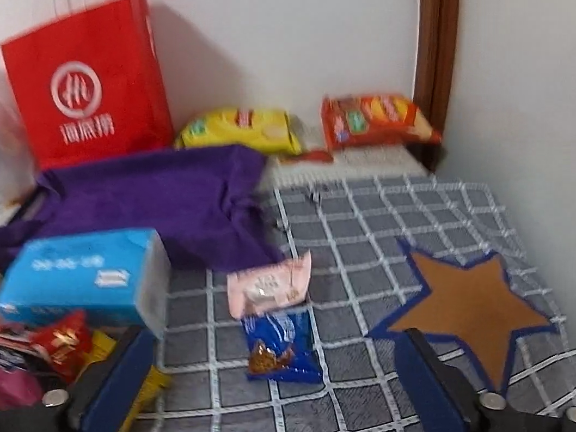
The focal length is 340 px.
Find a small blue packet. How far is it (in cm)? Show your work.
Position in the image: (280, 348)
Opposite edges: (249, 354), (314, 347)
Apparent size = √((314 − 249)² + (354 − 347)²) = 65 px
Physical size ≈ 4.9 cm
Depth = focal length × physical size / apparent size = 340 × 4.9 / 65 = 25.6 cm
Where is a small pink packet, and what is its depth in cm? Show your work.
Position in the image: (269, 288)
Opposite edges: (227, 299), (310, 276)
Apparent size = √((310 − 227)² + (299 − 276)²) = 86 px
Physical size ≈ 7.2 cm
Depth = focal length × physical size / apparent size = 340 × 7.2 / 86 = 28.5 cm
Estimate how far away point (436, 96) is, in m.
0.530
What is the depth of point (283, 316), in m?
0.262
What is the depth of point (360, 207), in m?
0.380
